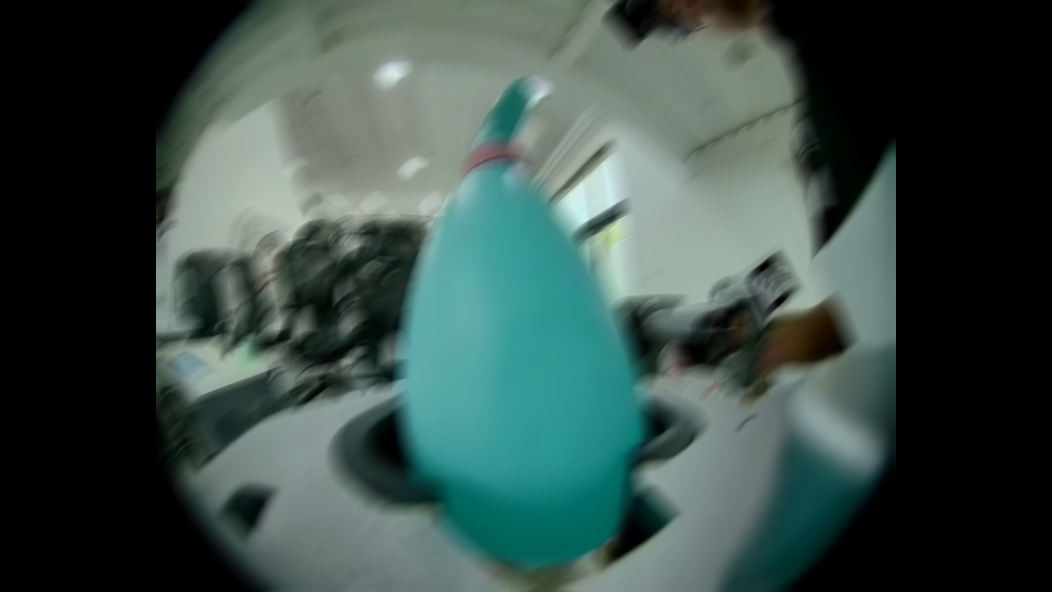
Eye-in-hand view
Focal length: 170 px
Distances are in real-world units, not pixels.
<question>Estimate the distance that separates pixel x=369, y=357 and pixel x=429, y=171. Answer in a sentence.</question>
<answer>A straight line from pixel x=369, y=357 to pixel x=429, y=171 would be 6.26 m long.</answer>
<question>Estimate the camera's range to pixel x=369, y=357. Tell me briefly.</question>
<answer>From the lens, pixel x=369, y=357 is about 0.71 m away.</answer>
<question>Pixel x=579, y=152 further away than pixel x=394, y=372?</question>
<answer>yes</answer>
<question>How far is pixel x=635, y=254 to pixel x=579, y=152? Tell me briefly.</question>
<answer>Pixel x=635, y=254 and pixel x=579, y=152 are 3.14 m apart.</answer>
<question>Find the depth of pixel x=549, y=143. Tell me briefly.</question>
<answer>The distance between the lens and pixel x=549, y=143 is 3.79 m.</answer>
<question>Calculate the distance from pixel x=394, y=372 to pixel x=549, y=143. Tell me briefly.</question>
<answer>The distance of pixel x=394, y=372 from pixel x=549, y=143 is about 5.58 m.</answer>
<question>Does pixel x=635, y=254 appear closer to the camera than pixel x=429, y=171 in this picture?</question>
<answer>yes</answer>
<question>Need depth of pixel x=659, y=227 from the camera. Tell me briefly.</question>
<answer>The camera is separated from pixel x=659, y=227 by 2.03 m.</answer>
